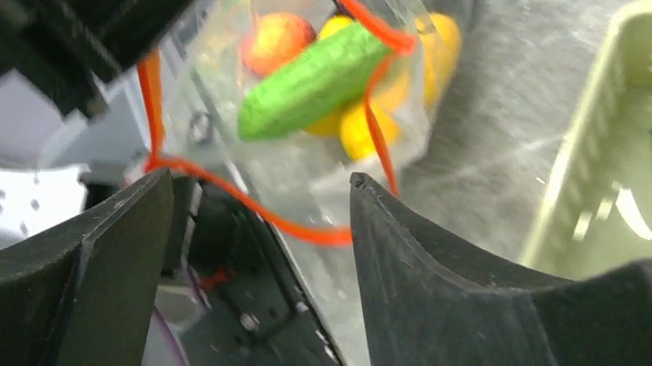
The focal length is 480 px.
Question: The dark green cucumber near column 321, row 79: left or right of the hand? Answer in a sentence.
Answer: To grasp the dark green cucumber near column 321, row 79, the jaws have to slide right.

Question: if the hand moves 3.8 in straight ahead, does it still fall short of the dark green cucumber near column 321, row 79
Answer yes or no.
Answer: yes

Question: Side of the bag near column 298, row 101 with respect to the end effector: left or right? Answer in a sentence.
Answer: To bring the tool in line with the bag, nudge it right.

